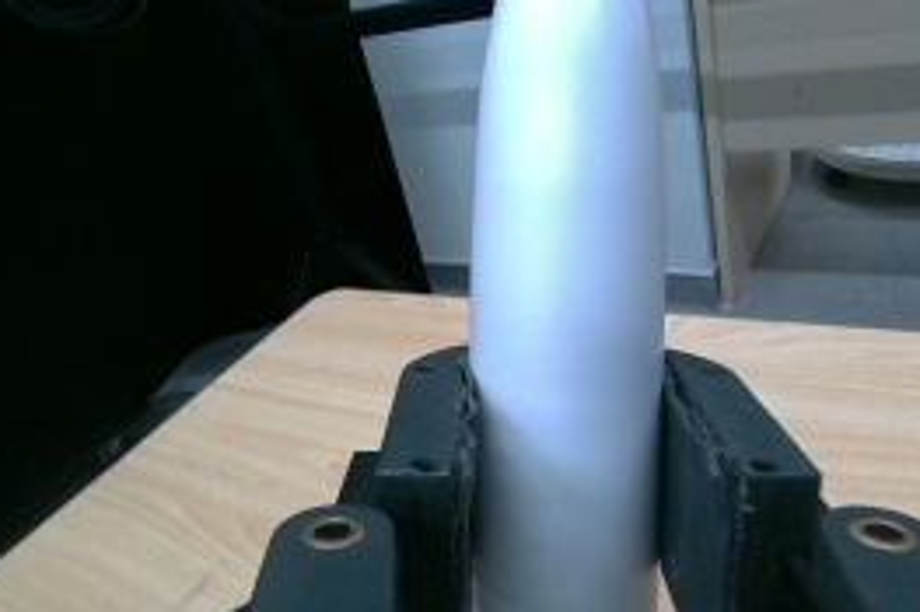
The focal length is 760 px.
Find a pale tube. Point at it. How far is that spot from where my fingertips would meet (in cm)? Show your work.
Where the fingertips would meet: at (555, 421), depth ≈ 11.2 cm
Pale tube: at (571, 239), depth ≈ 8.8 cm
Ahead = object depth − fingertip depth = 8.8 − 11.2 = -2.4 cm
Right of the fingertips ≈ 0.0 cm
Down from the fingertips ≈ -2.3 cm
Total distance = √(ahead² + right² + down²) = √((-2.4)² + 0.0² + (-2.3)²) = 3.3 cm
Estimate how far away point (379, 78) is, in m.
1.507
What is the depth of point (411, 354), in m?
0.517
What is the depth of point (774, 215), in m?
1.752
